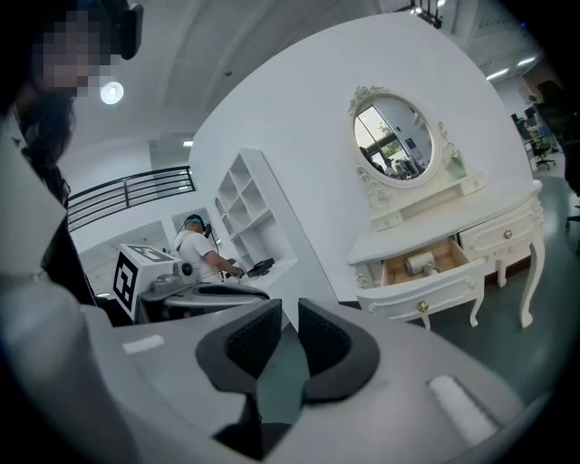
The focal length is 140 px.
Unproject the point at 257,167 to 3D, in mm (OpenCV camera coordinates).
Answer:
(-300, -588, 1166)

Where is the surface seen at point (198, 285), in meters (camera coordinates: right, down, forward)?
(-0.124, 0.073, 0.156)

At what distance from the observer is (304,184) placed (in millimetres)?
1129

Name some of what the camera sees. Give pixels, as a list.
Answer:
- hair dryer (422,264)

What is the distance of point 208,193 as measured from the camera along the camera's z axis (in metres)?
2.283

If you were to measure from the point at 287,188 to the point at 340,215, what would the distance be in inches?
21.35

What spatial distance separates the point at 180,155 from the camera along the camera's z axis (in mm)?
2567

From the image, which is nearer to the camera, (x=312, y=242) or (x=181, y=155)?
(x=312, y=242)

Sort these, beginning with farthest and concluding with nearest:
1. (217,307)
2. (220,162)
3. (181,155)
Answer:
(181,155) → (220,162) → (217,307)

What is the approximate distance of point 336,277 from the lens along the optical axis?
1.262 m

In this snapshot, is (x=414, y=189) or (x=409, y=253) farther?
(x=414, y=189)

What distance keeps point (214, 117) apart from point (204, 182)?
3.901 feet

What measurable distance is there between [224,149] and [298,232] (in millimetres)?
1557

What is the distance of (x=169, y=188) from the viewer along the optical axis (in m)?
2.335

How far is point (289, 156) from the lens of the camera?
3.643 ft

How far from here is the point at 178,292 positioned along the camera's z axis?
0.399 ft

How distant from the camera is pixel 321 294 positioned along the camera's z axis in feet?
4.137

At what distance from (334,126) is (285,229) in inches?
34.62
